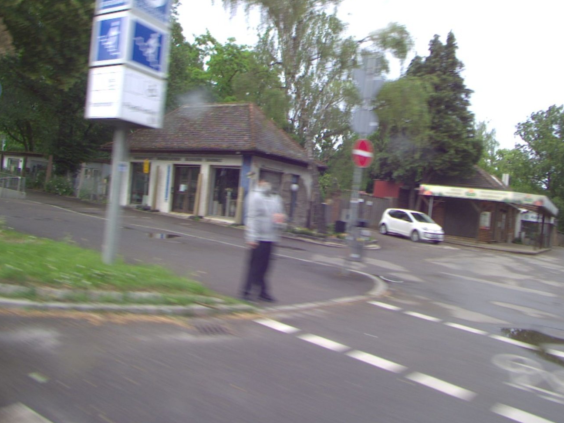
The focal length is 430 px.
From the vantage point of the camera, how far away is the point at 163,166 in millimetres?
22378

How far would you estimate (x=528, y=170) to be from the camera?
52.4 m

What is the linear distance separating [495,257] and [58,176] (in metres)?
26.9

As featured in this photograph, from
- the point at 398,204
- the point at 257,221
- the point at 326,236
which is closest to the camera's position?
the point at 257,221

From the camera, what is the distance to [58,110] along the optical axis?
29454 millimetres

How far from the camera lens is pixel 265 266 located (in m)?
6.20

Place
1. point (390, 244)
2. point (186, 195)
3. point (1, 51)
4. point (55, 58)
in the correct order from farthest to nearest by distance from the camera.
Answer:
point (186, 195) → point (390, 244) → point (55, 58) → point (1, 51)

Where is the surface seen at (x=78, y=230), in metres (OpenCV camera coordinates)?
(-5.01, 0.45, 11.25)

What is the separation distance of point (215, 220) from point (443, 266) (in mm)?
10648

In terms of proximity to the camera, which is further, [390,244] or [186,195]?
[186,195]

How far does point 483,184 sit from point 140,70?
23.3 metres

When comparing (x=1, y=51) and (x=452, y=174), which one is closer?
(x=1, y=51)

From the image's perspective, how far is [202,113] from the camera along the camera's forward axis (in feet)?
77.1

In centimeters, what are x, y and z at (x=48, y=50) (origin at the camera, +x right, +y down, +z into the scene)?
(-564, -377, 1103)

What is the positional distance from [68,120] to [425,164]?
2074 centimetres

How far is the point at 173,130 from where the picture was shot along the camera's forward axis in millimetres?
23268

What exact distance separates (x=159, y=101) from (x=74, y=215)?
10822 millimetres

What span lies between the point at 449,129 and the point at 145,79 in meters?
20.9

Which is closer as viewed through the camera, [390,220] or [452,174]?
[390,220]

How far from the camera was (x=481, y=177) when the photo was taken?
2516cm

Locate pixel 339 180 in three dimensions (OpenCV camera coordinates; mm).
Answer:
(2281, -1192, 16809)

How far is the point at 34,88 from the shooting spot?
90.3ft

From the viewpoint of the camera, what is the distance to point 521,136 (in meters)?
57.9
